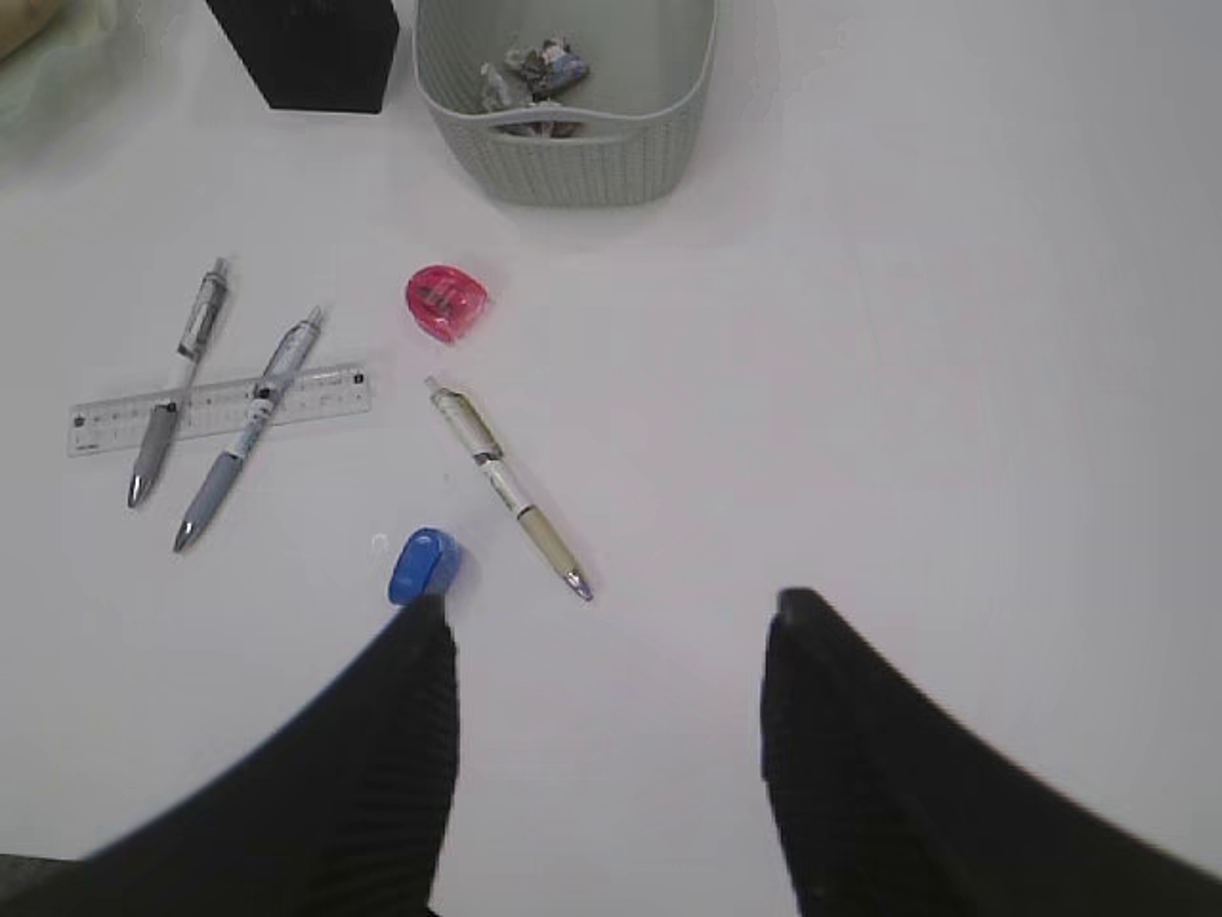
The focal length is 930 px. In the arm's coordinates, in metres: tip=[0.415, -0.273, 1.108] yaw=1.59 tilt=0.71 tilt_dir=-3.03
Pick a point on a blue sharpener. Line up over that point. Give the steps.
Blue sharpener: pixel (422, 566)
Where the gripper would land: (652, 672)
Error right in the picture ~ -0.105 m
Error up in the picture ~ 0.048 m
Picture right, in the arm's axes = (cos(yaw), sin(yaw)) = (cos(1.59), sin(1.59)) = (-0.019, 1.000)
Picture up, in the arm's axes = (-sin(yaw), cos(yaw)) = (-1.000, -0.019)
Move = error right * picture right + error up * picture up = -0.105 * (-0.019, 1.000) + 0.048 * (-1.000, -0.019) = (-0.046, -0.106) m
Goal = tip + move = (0.415, -0.273) + (-0.046, -0.106) = (0.369, -0.379) m
Length of the move = sqrt((-0.046)**2 + (-0.106)**2) = 0.116 m
Already lined up (within 0.02 m)? 0.116 >= 0.02, so no
